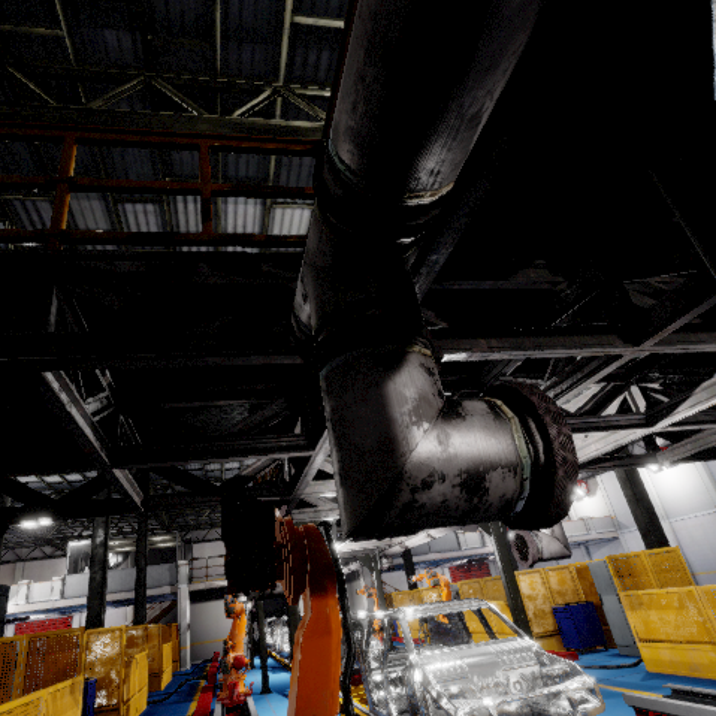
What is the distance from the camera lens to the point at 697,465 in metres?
28.9

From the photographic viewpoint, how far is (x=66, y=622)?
108 ft

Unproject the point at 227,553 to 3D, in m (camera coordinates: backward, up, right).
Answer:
(-2.41, -1.02, -0.68)

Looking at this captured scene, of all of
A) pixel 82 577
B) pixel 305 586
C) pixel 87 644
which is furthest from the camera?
pixel 82 577

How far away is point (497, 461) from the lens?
1.75 meters

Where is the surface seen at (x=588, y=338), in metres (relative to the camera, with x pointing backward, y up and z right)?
(-3.65, 0.13, 1.64)

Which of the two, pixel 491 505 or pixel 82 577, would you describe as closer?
pixel 491 505

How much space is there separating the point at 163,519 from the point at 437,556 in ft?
57.1

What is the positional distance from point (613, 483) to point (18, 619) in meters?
40.2

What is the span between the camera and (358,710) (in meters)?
8.83

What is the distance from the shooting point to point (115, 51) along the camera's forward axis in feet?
21.1

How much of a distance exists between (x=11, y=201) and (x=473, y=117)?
9.55 m

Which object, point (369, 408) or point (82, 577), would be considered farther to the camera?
point (82, 577)

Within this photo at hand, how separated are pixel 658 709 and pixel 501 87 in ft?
27.0

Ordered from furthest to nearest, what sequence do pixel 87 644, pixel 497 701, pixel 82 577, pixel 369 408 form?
pixel 82 577 → pixel 87 644 → pixel 497 701 → pixel 369 408

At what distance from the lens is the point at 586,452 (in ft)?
22.9

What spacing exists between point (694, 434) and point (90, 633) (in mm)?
13530

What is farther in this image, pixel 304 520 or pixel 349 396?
pixel 304 520

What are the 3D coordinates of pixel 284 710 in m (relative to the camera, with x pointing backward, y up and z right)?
(-10.80, -8.21, -1.74)

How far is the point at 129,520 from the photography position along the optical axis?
1267 inches

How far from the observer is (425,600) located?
2130cm

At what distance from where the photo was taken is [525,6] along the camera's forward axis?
1223 millimetres

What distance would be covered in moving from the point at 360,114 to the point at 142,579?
77.5 feet
